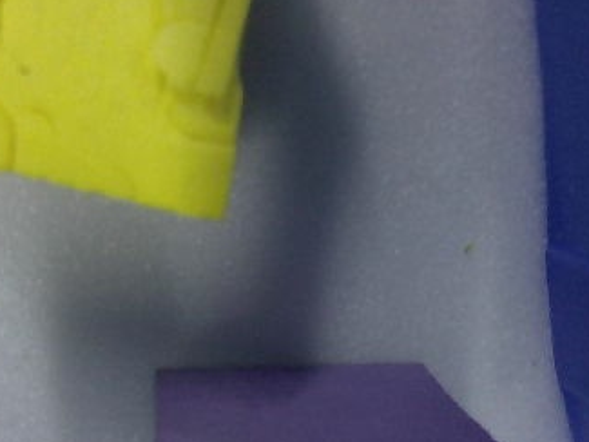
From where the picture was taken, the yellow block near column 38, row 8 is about 107 millimetres away.
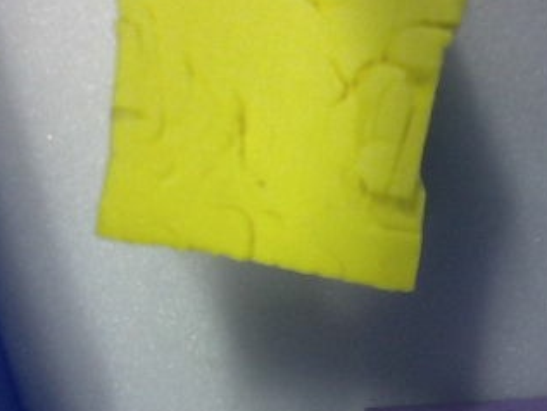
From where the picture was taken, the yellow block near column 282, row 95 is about 136 millimetres away.
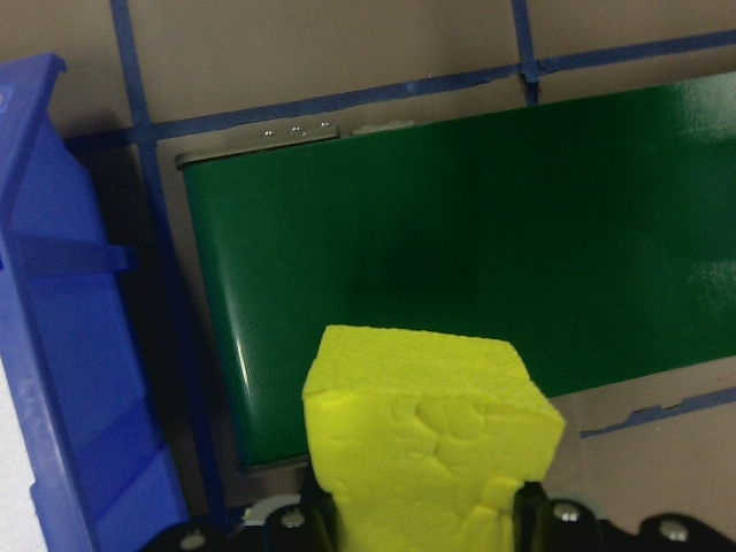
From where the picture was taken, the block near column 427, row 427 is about 133 millimetres away.
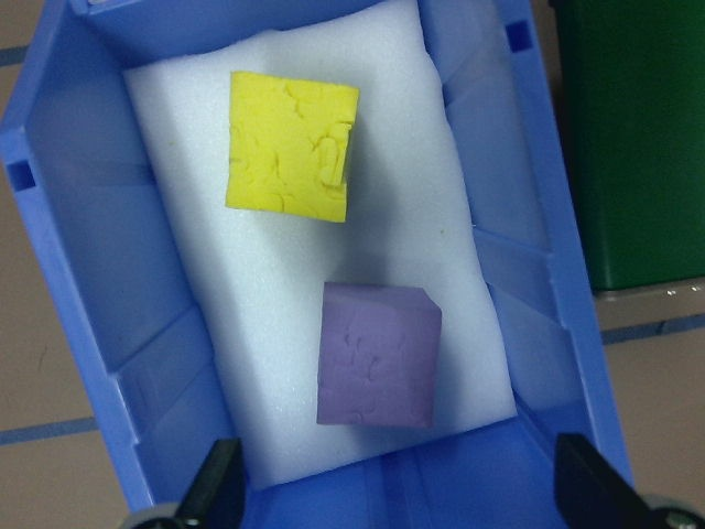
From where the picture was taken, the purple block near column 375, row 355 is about 238 millimetres away.
